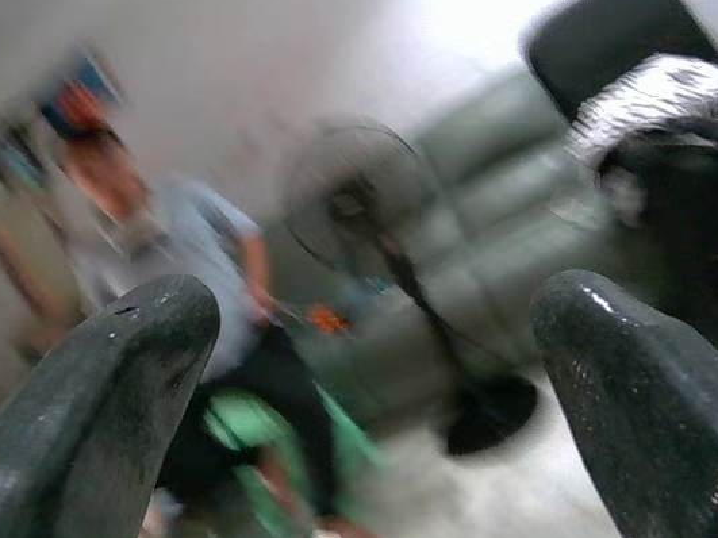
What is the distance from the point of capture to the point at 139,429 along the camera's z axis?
0.072 m

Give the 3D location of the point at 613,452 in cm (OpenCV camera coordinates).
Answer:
(3.6, 2.6, 7.9)

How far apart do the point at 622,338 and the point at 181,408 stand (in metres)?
0.070

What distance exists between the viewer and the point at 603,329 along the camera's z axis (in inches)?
3.22

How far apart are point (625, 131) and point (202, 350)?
108.3 cm

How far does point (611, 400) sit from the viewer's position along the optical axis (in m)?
0.077

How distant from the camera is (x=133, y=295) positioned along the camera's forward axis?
0.289 ft

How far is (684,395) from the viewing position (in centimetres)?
6.5

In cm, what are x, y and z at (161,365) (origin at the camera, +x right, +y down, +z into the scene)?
(-2.9, 1.4, 7.8)

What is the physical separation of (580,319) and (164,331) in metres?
0.063

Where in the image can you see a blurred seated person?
(202, 237)

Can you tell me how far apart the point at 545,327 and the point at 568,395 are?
0.012 meters

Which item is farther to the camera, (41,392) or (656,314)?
(656,314)

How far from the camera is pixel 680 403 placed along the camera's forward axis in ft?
0.211

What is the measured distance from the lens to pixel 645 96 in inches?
39.54

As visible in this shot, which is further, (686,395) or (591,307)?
(591,307)

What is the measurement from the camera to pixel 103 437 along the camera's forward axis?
0.062m

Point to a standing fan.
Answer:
(360, 192)
